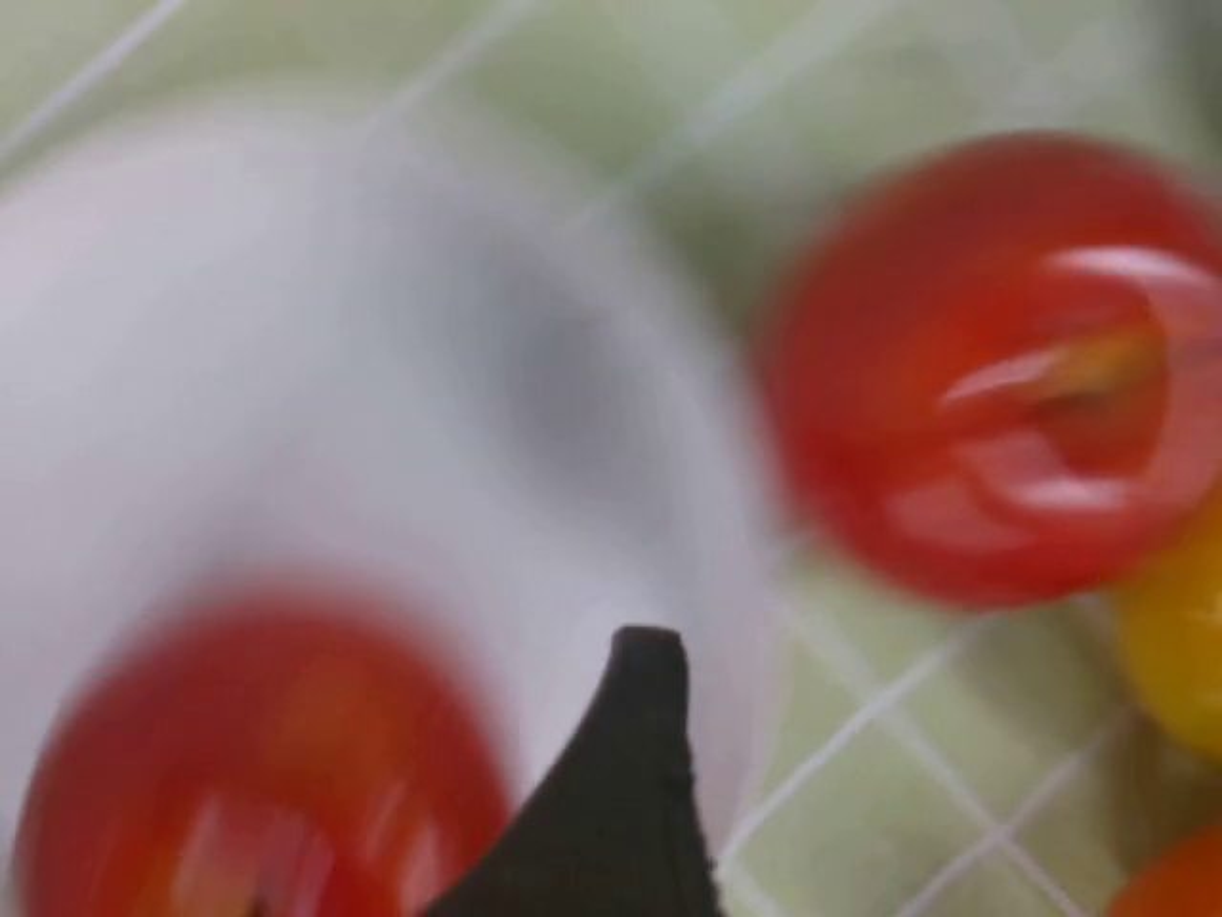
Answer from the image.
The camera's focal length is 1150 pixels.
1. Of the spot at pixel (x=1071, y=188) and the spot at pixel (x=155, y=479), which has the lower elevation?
spot at pixel (x=155, y=479)
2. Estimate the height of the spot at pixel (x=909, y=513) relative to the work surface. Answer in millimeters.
63
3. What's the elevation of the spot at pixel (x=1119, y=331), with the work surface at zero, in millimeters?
68
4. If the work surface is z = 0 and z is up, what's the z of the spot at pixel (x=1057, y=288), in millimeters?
69
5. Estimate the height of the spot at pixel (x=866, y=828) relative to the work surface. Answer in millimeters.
0
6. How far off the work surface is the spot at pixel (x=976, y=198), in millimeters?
62
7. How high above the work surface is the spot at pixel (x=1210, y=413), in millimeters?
67
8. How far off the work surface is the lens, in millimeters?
238
